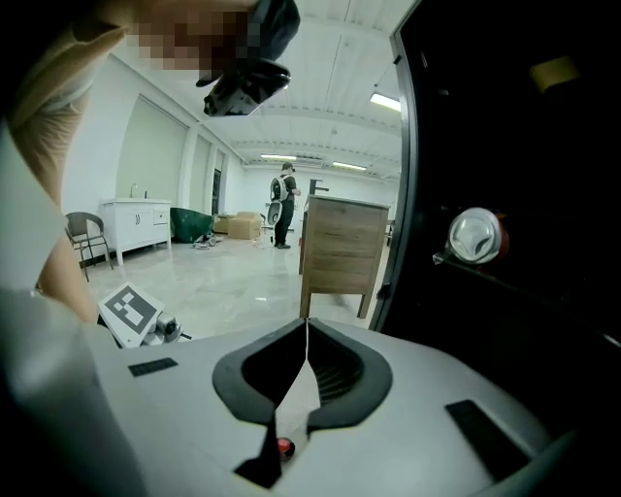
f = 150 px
the spot at pixel (360, 314) camera range = 0.89m
nearer item, the spot at pixel (196, 201) vs the spot at pixel (207, 242) = the spot at pixel (207, 242)
sensor-to-spot at pixel (308, 149) distance = 4.13m
further back: the spot at pixel (175, 252) or the spot at pixel (199, 314) = the spot at pixel (175, 252)
sensor-to-spot at pixel (223, 213) distance = 4.49m
